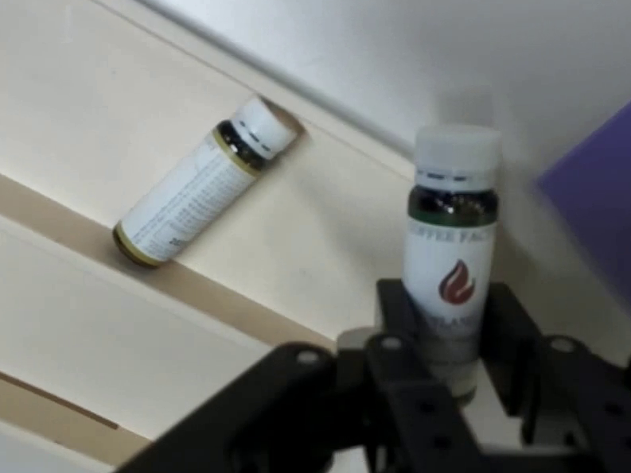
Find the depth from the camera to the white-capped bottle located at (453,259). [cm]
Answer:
14.9cm
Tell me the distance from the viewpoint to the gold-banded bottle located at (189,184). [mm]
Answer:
212mm
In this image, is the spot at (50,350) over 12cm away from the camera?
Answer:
yes
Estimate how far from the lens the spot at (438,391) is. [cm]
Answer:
10.1cm
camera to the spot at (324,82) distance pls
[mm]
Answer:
222mm
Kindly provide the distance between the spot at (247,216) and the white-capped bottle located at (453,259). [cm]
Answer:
11.1cm
